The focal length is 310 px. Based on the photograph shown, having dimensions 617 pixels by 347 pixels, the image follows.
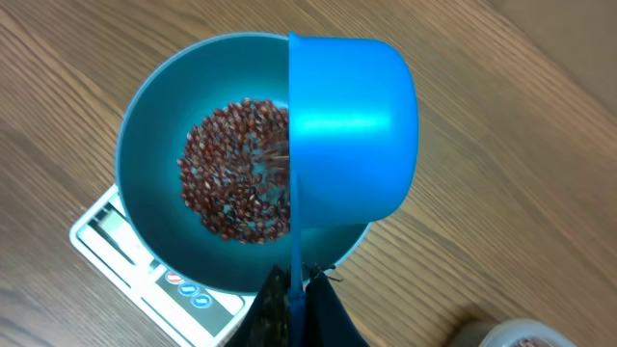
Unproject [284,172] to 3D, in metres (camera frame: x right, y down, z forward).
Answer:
(-0.017, 0.000, 0.248)

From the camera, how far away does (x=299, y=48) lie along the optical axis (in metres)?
0.104

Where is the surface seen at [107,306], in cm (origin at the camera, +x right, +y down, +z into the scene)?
(-16.8, 11.4, 26.2)

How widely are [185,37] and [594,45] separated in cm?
46.9

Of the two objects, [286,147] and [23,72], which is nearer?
[286,147]

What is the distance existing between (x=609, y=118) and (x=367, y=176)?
43.9 centimetres

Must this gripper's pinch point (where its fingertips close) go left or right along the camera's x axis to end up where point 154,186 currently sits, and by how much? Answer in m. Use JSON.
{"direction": "left", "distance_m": 0.105}

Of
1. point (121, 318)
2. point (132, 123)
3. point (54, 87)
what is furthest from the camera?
point (54, 87)

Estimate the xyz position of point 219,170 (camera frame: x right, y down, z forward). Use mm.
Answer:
(-67, -2, 241)

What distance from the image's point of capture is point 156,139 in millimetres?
222

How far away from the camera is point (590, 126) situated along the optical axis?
0.364m

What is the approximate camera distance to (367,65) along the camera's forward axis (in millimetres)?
104

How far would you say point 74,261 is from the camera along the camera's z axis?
10.36 inches

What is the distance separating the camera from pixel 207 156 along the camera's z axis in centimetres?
24.2

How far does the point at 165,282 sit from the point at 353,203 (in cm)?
21.5

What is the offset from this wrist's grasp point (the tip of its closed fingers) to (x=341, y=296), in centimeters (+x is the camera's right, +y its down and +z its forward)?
(3.4, 8.1, 19.6)

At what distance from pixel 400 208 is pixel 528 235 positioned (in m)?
0.147

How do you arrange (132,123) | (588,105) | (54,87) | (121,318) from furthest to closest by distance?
(588,105) > (54,87) > (121,318) > (132,123)

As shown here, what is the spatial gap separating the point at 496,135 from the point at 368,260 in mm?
201

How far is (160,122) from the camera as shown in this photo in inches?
8.70

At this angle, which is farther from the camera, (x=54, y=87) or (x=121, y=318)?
(x=54, y=87)

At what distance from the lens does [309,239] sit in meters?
0.235

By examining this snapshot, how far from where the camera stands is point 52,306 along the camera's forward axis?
25.6cm

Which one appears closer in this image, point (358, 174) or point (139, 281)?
point (358, 174)

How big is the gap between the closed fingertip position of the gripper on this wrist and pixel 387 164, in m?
0.046

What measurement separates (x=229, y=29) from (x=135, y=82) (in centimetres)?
10.6

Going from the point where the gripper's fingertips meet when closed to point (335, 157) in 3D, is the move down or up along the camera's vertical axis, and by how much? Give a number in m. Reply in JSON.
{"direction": "up", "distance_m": 0.039}
